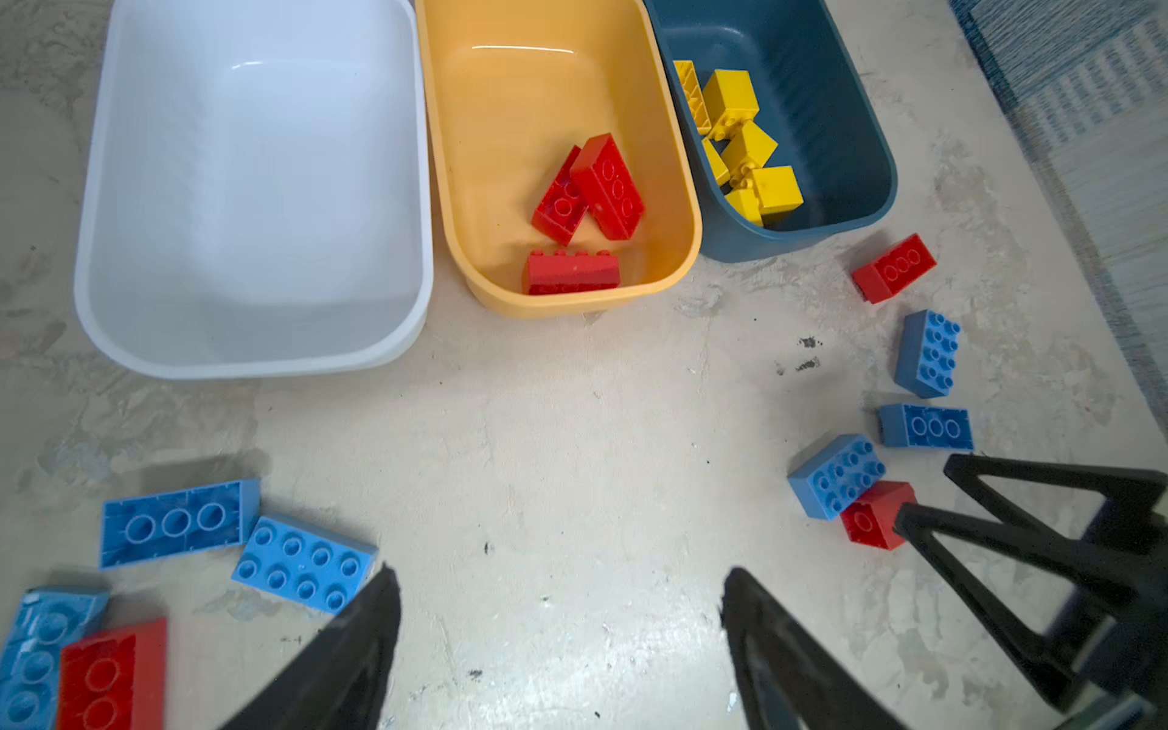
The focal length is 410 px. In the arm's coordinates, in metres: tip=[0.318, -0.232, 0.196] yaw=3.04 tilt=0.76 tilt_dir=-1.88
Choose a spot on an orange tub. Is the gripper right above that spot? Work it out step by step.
Orange tub: at (505, 95)
Where the gripper would land: (503, 515)
Error right in the picture: about -0.009 m
Error up in the picture: about 0.300 m
Picture right, in the arm's axes = (cos(yaw), sin(yaw)) = (cos(3.04), sin(3.04)) = (-0.995, 0.101)
Picture up, in the arm's axes = (-sin(yaw), cos(yaw)) = (-0.101, -0.995)
Move = error right * picture right + error up * picture up = -0.009 * (-0.995, 0.101) + 0.300 * (-0.101, -0.995) = (-0.021, -0.299) m
Target = tip + move = (0.318, -0.232) + (-0.021, -0.299) = (0.297, -0.531) m
Length of the move = sqrt((-0.021)^2 + (-0.299)^2) = 0.300 m
Lined up (within 0.02 m)? 0.300 >= 0.02, so no
